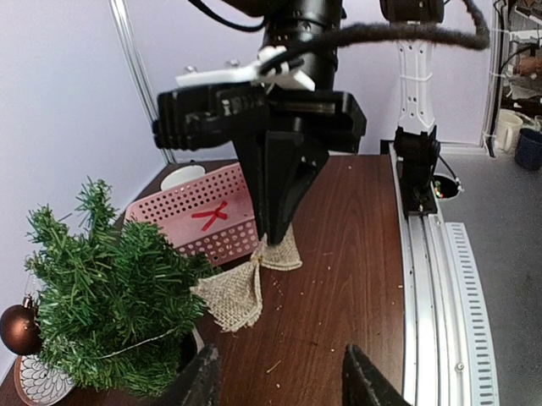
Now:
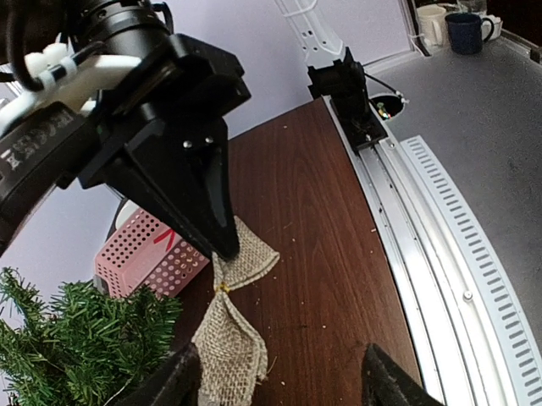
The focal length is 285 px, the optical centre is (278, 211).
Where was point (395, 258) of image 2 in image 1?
[411, 316]
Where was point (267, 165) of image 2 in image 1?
[323, 194]
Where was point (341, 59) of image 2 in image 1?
[428, 133]
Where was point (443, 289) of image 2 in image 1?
[441, 355]
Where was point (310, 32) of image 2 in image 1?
[414, 99]
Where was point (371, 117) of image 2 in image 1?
[428, 191]
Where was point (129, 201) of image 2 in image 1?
[182, 170]
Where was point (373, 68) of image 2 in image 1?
[443, 148]
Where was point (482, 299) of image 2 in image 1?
[469, 373]
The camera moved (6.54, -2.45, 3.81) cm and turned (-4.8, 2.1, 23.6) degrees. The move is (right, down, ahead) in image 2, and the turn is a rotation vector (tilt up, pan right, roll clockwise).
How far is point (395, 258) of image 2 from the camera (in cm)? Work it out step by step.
Match in image 1: (411, 316)
Lens distortion: too large to triangulate
Depth ~ 33.1 cm
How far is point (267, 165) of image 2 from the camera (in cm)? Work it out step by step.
Match in image 1: (323, 194)
Lens distortion: small
Without the rotation = (323, 194) rotated by (4.8, -2.1, -23.6) degrees = (298, 156)
Disparity in x = 298 - 267 = 31 px
Pixels from centre = 298 - 278 = 20 px
Depth = (focal length * move right - pixels from centre * move ahead) / disparity = (285 * 6.54 - 20 * 3.81) / 31 = (1863.9 - 76.2) / 31 = 1787.7 / 31 = 57.7 cm
